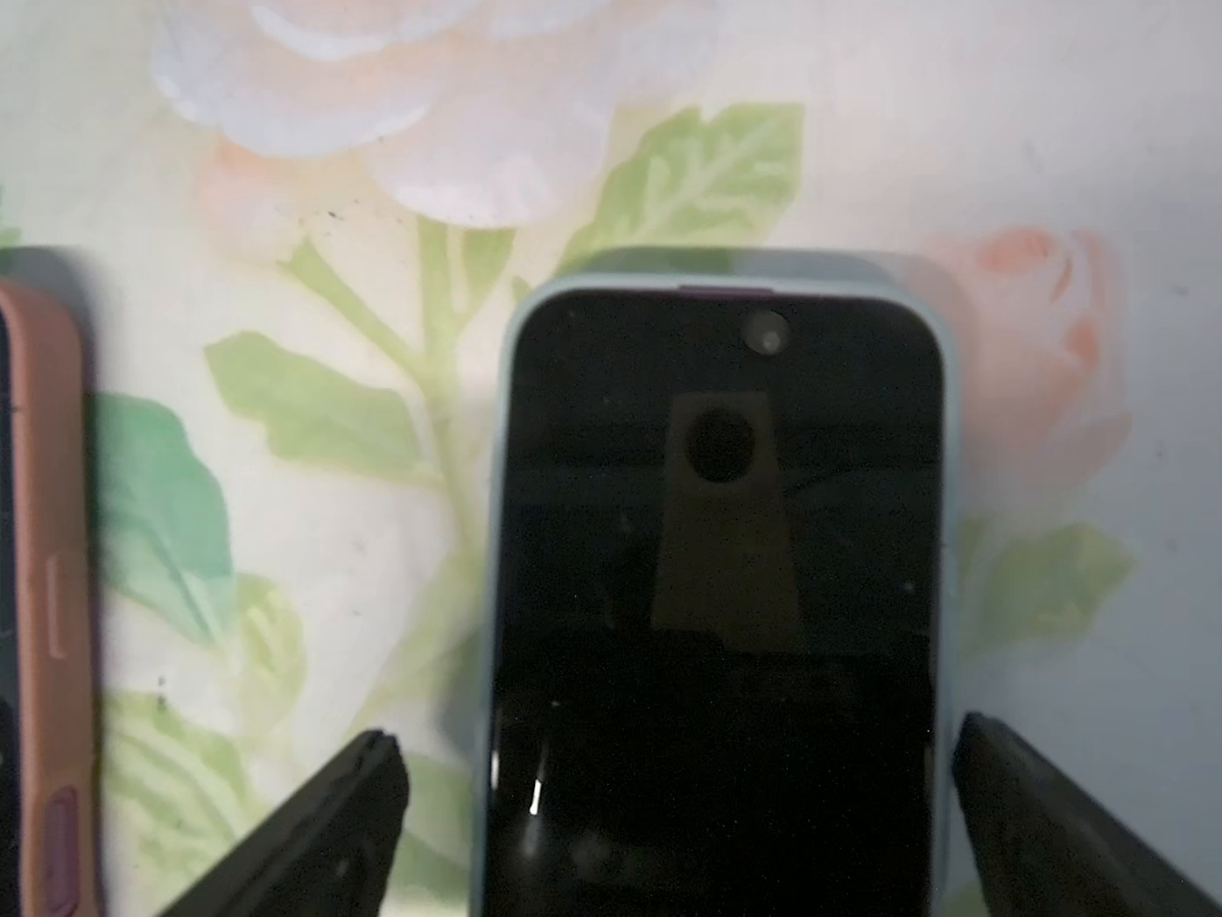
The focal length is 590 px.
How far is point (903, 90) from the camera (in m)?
0.108
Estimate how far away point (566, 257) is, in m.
0.111
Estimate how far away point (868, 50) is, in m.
0.108
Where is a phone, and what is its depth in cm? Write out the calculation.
Location: (718, 739)
Edge pixels: (491, 592), (947, 603)
Apparent size = sqrt((947 - 491)^2 + (603 - 592)^2) = 456 px
True size ≈ 7.3 cm
Distance = focal length * true size / apparent size = 590 * 7.3 / 456 = 9.4 cm
